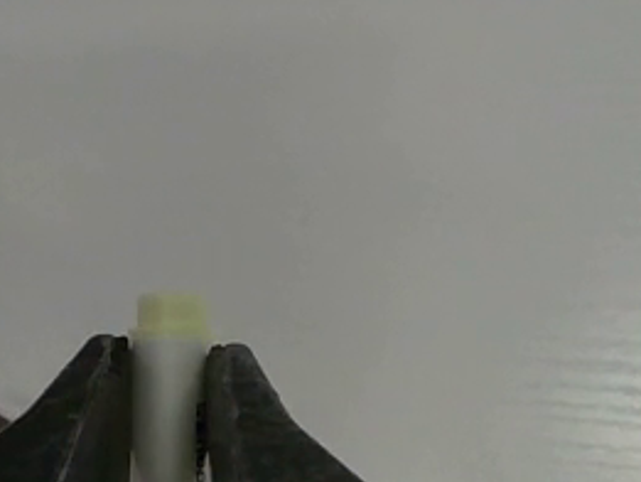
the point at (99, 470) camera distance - 3.8 inches.
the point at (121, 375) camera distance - 5.1 inches.
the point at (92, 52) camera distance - 11.9 inches.
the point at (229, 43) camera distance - 11.6 inches.
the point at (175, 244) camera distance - 10.7 inches.
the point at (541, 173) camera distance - 10.5 inches.
